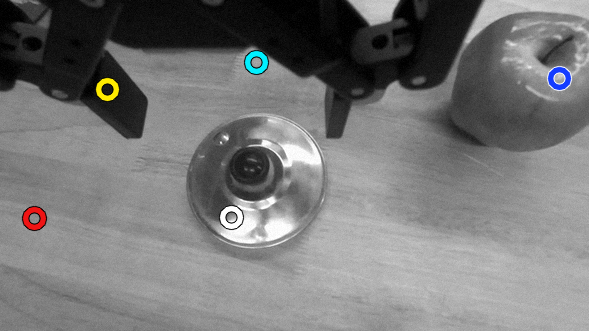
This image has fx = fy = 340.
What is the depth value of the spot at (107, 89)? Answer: approx. 131 mm
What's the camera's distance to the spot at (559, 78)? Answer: approx. 170 mm
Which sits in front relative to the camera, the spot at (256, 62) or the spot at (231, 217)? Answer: the spot at (231, 217)
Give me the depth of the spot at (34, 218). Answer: approx. 238 mm
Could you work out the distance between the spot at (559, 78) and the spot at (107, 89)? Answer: approx. 210 mm
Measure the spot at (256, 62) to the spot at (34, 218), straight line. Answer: approx. 198 mm
